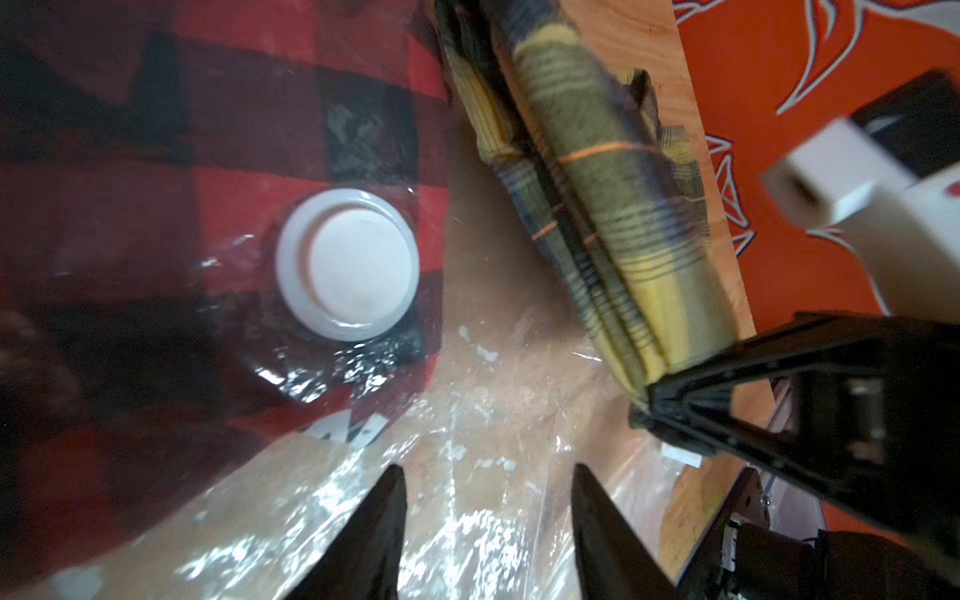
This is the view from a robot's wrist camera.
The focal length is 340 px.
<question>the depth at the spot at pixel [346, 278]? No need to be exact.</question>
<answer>12 centimetres.</answer>
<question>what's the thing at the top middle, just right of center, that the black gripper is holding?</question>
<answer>a folded yellow and blue plaid cloth</answer>
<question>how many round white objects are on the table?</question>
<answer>just one</answer>
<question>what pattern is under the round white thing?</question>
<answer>red and black checks</answer>
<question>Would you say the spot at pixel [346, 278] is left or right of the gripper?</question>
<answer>Left.</answer>
